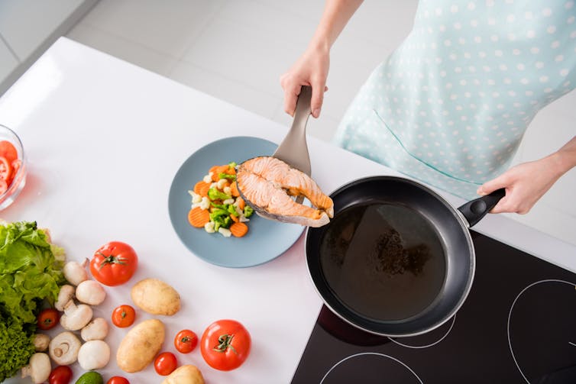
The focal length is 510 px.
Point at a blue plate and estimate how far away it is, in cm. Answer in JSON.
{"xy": [215, 243], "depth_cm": 85.6}
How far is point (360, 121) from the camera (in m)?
1.07
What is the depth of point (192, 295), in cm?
84.2
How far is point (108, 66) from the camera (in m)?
1.01
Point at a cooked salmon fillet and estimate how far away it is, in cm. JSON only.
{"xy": [279, 190], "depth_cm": 79.3}
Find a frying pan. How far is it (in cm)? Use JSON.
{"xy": [394, 256], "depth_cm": 82.3}
